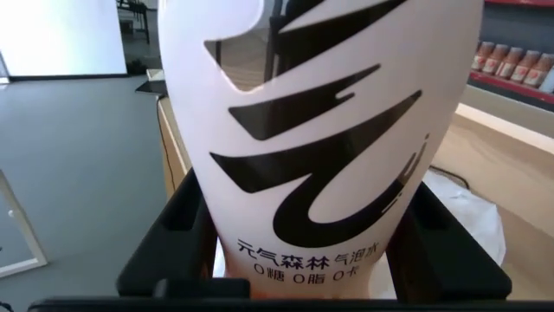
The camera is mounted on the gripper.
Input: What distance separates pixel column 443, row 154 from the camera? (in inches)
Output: 16.8
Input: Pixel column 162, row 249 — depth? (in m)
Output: 0.073
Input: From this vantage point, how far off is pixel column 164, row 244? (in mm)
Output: 74
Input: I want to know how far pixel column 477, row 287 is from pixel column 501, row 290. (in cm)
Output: 0.6
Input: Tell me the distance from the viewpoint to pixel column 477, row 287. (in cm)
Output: 6.3
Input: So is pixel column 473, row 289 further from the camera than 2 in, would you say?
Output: Yes
